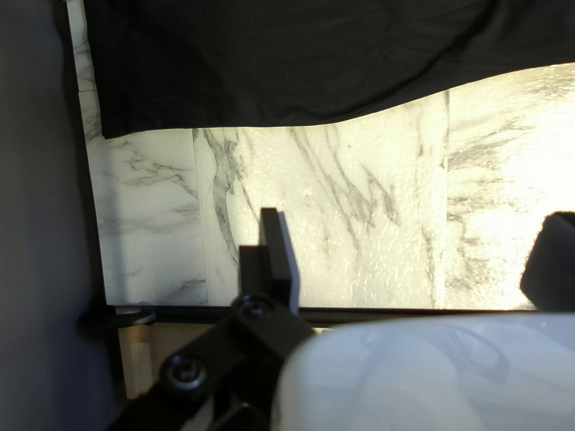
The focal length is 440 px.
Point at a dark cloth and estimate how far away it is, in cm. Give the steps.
Location: (209, 62)
Edges: (94, 68), (524, 68)
Apparent size = 524 − 94 = 430 px
Physical size ≈ 50.7 cm
Distance from the camera = focal length × physical size ÷ apparent size = 440 × 50.7 ÷ 430 = 51.9 cm
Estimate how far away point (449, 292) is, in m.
0.539
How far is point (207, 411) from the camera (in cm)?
9.5
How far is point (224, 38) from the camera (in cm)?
53.4
